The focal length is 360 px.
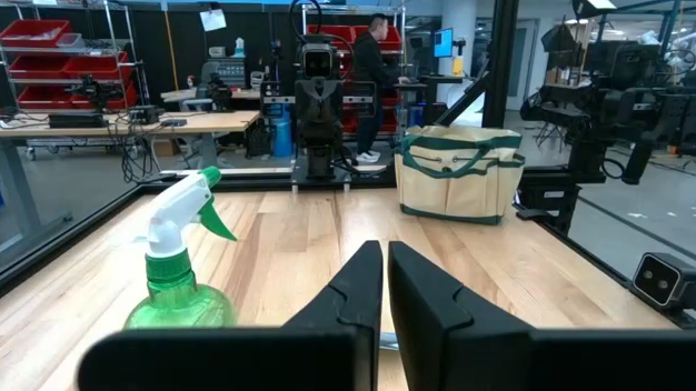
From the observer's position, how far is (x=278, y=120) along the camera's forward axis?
159.36 inches

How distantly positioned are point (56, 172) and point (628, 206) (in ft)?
17.949

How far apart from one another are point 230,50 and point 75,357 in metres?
4.931

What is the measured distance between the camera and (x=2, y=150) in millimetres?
2169

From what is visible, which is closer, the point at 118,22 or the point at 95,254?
the point at 95,254

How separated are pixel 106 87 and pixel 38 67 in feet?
8.307

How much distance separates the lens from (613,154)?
832 mm

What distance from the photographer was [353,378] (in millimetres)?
37

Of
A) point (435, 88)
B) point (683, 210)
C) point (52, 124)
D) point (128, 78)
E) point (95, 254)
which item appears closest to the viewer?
point (95, 254)

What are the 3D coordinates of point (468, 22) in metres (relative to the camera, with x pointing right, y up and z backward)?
(1.595, 2.283, -4.715)

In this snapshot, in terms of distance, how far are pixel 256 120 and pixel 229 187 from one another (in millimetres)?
1685

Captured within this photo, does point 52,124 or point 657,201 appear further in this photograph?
point 657,201

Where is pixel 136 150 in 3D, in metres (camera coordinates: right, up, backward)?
(-1.415, 0.301, -2.413)

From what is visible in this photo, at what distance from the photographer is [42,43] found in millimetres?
3925

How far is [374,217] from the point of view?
62.3 centimetres

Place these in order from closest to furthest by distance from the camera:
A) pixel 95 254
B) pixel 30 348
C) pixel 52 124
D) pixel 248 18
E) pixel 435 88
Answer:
1. pixel 30 348
2. pixel 95 254
3. pixel 52 124
4. pixel 435 88
5. pixel 248 18

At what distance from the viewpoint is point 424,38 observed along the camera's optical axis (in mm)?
4518

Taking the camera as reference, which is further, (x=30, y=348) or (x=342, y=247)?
(x=342, y=247)

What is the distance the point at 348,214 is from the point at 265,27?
464.3 cm

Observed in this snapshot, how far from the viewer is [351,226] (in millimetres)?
593

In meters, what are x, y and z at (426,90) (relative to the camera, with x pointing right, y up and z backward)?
(0.859, 1.149, -3.927)

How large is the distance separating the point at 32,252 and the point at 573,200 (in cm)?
98.0

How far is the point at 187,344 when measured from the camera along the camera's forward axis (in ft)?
0.117
